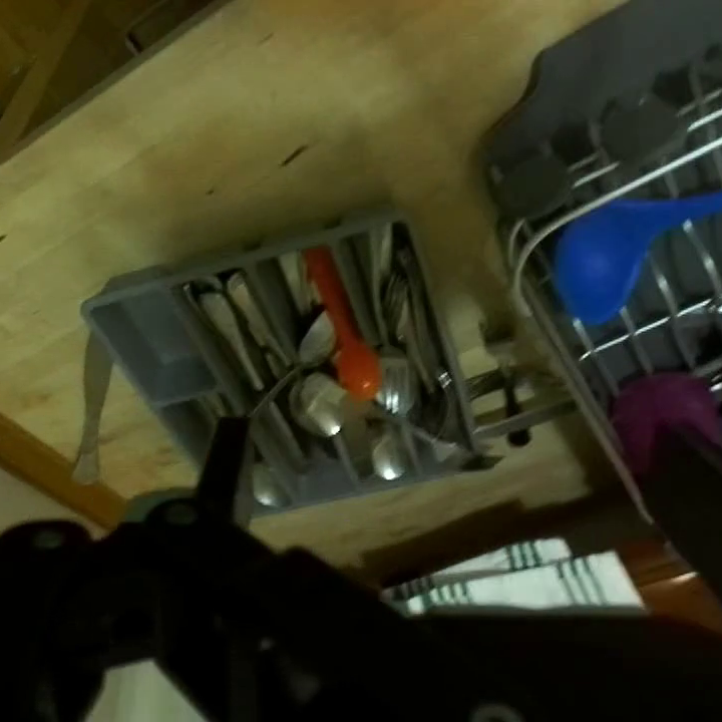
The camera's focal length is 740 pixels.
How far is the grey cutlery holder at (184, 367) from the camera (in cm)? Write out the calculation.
Physical size ≈ 25.3 cm
Edges: (150, 408), (447, 334)
Size in pixels = sqrt((447 - 150)^2 + (408 - 334)^2) = 306 px
Distance from the camera = focal length * physical size / size in pixels = 740 * 25.3 / 306 = 61.2 cm
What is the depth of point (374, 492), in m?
0.79
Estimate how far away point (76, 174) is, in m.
0.52
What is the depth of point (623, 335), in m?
0.59
